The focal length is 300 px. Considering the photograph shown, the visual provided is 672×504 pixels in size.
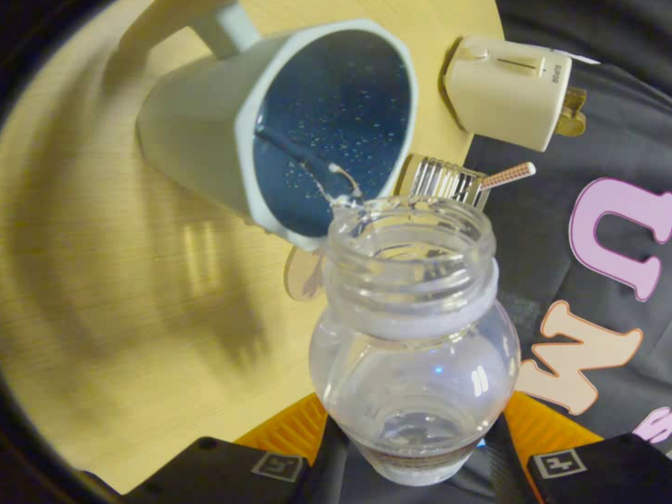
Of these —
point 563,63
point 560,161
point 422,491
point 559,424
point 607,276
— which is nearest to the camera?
point 559,424

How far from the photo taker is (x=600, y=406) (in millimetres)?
530

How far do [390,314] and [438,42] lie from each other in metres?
0.417

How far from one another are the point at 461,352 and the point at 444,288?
2.7cm

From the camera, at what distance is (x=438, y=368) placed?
0.075m

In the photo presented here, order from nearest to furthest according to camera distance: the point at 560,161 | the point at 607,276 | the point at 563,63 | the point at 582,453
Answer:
1. the point at 582,453
2. the point at 563,63
3. the point at 607,276
4. the point at 560,161

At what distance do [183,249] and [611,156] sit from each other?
94.5 centimetres

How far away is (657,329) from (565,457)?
36.26 inches

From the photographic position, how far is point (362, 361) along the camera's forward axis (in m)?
0.082

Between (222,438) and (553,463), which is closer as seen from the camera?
(553,463)

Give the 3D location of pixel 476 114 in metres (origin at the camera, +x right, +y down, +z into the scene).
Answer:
(0.190, -0.239, 0.367)

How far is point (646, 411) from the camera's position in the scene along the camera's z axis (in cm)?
42.8

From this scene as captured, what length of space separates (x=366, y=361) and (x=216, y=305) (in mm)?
175

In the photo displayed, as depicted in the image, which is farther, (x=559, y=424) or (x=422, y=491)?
(x=422, y=491)

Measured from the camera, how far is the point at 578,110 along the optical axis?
0.298 metres

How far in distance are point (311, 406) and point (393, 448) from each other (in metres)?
0.045

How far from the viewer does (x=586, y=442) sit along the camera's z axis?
5.3cm

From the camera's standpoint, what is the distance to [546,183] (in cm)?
63.6

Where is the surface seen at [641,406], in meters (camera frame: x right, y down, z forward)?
(0.913, 0.579, 0.445)

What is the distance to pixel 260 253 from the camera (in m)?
0.245

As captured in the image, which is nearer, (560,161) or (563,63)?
(563,63)

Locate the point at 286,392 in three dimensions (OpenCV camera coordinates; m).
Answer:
(-0.077, 0.205, 0.355)

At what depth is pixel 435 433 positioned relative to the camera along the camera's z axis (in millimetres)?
76
